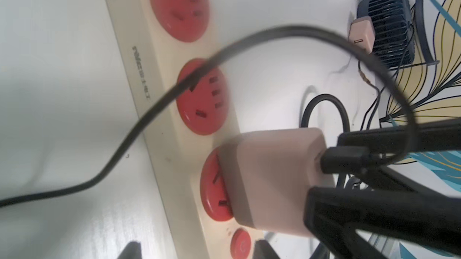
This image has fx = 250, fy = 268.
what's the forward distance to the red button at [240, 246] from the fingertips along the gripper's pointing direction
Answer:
2.8 cm
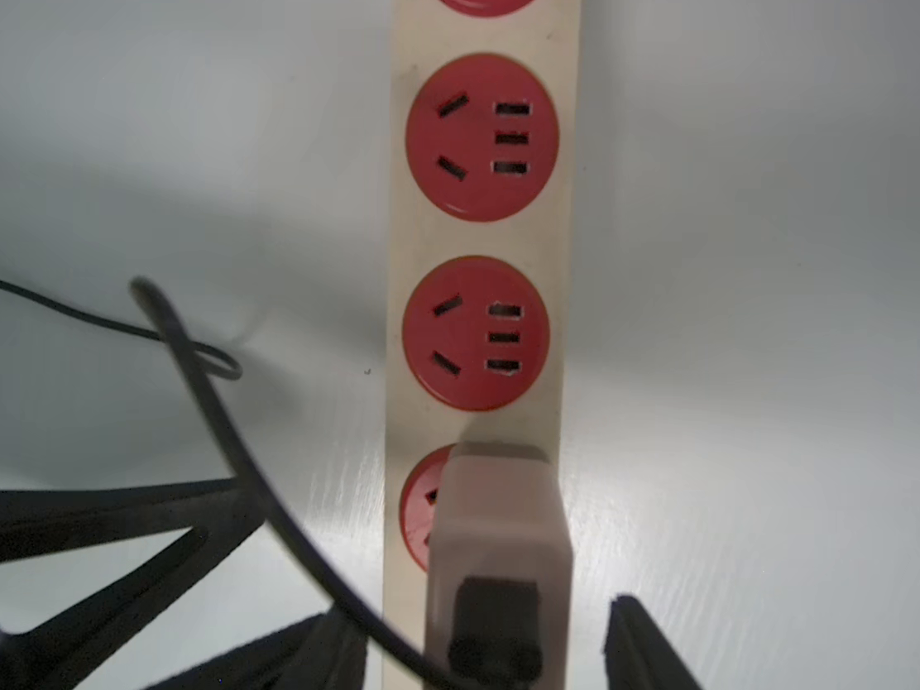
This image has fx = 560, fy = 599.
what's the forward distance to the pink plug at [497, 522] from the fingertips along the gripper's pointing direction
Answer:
1.0 cm
